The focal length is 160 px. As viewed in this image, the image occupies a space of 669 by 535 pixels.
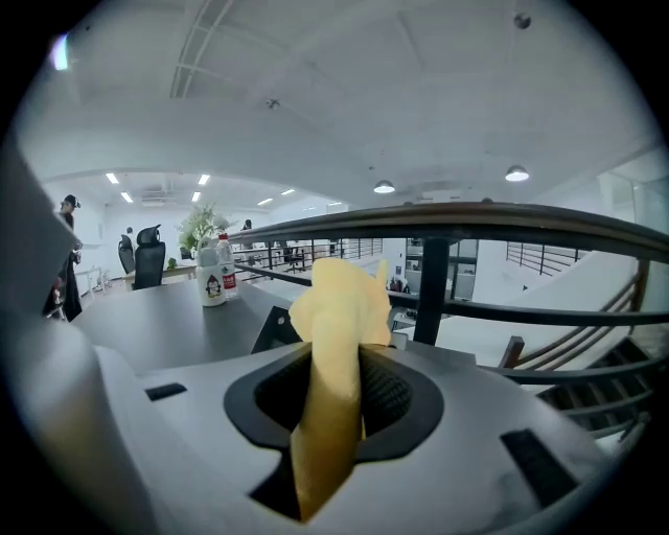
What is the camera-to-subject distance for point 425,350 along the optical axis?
0.24m

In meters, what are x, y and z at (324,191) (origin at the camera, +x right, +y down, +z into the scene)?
(-0.300, -1.932, 4.021)

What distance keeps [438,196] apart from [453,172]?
976 millimetres

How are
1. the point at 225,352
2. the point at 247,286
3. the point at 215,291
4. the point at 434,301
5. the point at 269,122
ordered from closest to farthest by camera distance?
1. the point at 225,352
2. the point at 434,301
3. the point at 215,291
4. the point at 247,286
5. the point at 269,122

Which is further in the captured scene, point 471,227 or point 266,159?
point 266,159

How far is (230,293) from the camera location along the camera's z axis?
503mm

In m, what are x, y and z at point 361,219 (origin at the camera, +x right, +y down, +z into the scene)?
(0.066, -0.113, 0.398)

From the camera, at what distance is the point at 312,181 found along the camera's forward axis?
3.59 m

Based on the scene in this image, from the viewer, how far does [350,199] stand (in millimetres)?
4935

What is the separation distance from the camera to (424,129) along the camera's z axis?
2525 millimetres

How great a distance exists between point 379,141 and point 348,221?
4.08 m

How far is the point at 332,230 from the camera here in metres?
0.46

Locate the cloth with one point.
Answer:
(340,346)

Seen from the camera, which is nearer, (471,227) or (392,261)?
(471,227)

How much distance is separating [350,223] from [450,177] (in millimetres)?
6046

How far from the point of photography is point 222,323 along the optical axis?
33.7 centimetres

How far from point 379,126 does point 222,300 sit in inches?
159.00

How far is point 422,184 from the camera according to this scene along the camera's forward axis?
16.578ft
